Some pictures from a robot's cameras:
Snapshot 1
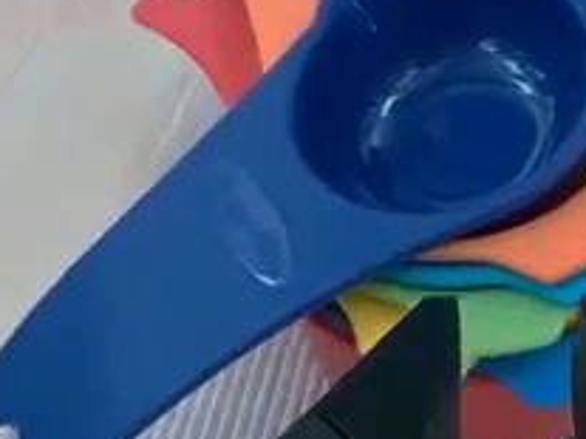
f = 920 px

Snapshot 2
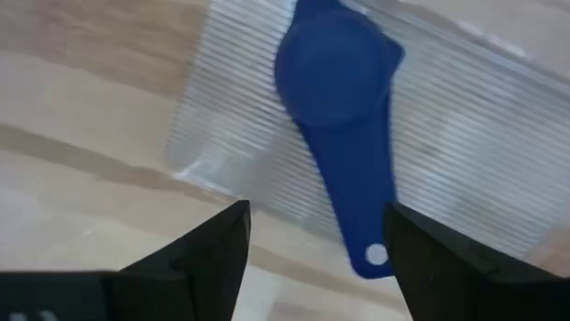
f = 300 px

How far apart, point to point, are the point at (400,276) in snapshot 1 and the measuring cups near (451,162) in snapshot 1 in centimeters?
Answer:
2.2cm
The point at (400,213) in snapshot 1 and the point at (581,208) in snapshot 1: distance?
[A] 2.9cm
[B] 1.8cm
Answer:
A
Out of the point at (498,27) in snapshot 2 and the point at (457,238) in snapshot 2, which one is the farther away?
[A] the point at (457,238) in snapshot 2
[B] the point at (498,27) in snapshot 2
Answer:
B
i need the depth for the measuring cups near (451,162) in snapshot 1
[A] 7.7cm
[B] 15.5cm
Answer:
B
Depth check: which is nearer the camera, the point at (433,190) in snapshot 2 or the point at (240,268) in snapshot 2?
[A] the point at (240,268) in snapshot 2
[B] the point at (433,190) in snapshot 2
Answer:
A
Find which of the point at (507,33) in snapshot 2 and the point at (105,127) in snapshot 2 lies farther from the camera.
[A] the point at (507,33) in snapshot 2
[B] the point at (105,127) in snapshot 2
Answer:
B
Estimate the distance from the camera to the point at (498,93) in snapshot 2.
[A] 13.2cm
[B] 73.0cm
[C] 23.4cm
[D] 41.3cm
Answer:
A
